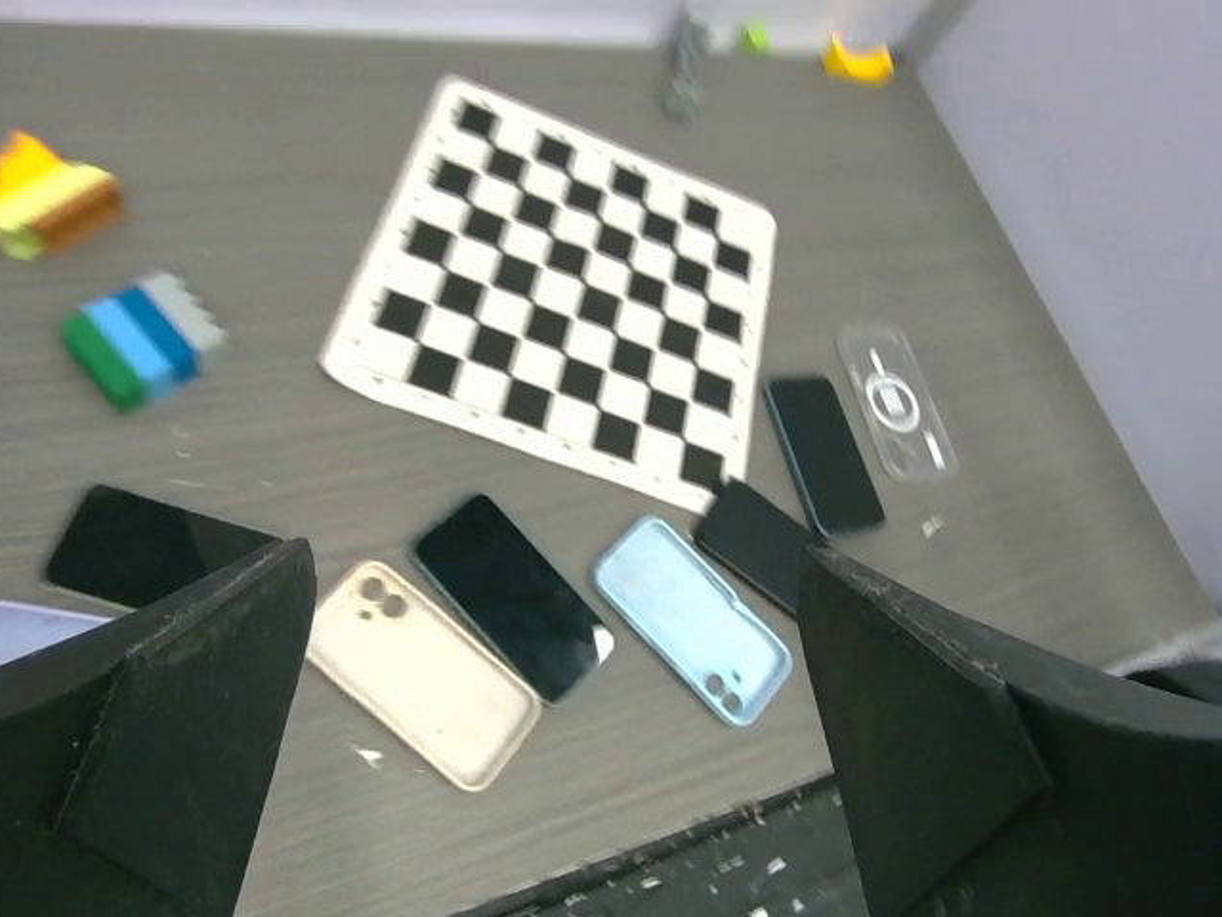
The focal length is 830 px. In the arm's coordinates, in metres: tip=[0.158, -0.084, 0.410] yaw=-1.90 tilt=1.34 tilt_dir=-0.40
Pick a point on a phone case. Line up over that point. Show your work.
Phone case: pixel (401, 658)
Spot straight below the gripper: (362, 776)
Offset right in the picture ≈ 0.017 m
Offset up in the picture ≈ 0.071 m
Picture right, in the arm's axes = (cos(yaw), sin(yaw)) = (cos(-1.90), sin(-1.90)) = (-0.323, -0.946)
Picture up, in the arm's axes = (-sin(yaw), cos(yaw)) = (0.946, -0.323)
Move = offset right × picture right + offset up × picture up = 0.017 × (-0.323, -0.946) + 0.071 × (0.946, -0.323) = (0.062, -0.039) m
Goal = tip + move = (0.158, -0.084) + (0.062, -0.039) = (0.220, -0.123) m
Distance to move = √(0.062² + (-0.039)²) = 0.073 m
Lined up before the move (within 0.02 m)? 0.073 ≥ 0.02, so no
